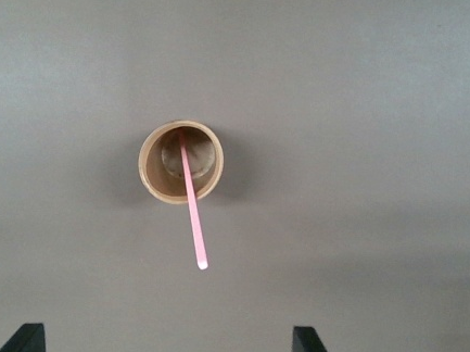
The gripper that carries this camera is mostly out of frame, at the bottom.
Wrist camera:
Question: If the end effector wanted to touch the brown cup located at (162, 150), how should it shift along each of its own axes? Report lengths in cm. No need to be exact.
Answer: 3 cm left, 6 cm up and 36 cm forward to reach the brown cup located at (162, 150).

